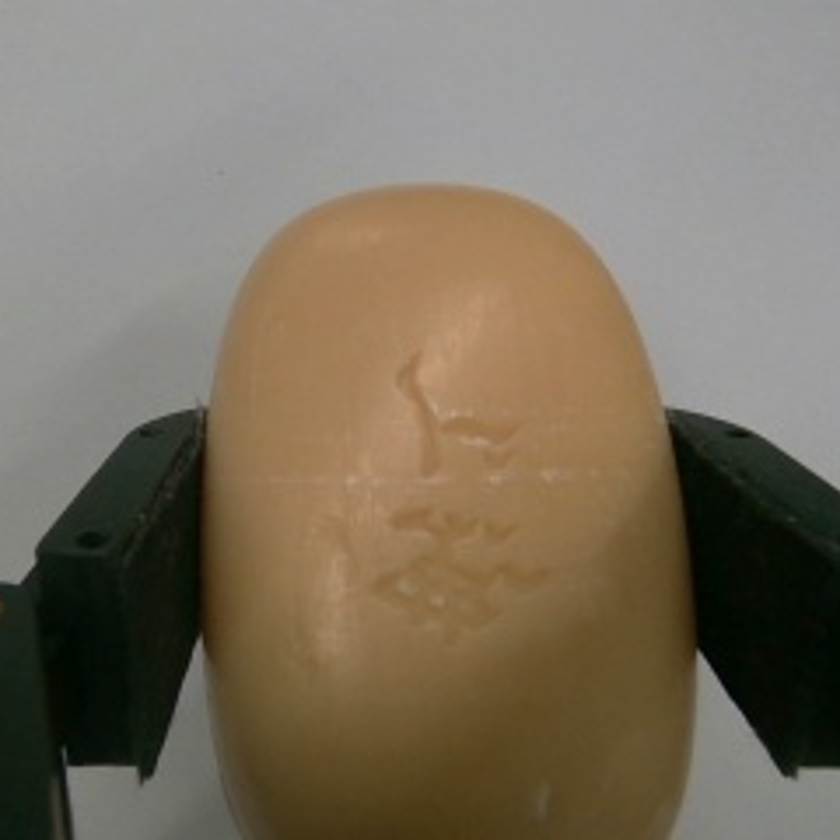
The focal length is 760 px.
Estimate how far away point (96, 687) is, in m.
0.07
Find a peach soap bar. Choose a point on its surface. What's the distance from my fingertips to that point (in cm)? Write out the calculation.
Where the fingertips would meet: pixel (418, 470), depth ≈ 11.4 cm
Peach soap bar: pixel (449, 607), depth ≈ 7.4 cm
Ahead = object depth - fingertip depth = 7.4 - 11.4 = -4.0 cm
Right of the fingertips ≈ 0.0 cm
Down from the fingertips ≈ 1.1 cm
Distance = √(ahead² + right² + down²) = √((-4.0)² + 0.0² + 1.1²) = 4.1 cm
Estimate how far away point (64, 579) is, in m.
0.07
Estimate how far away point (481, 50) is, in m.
0.20
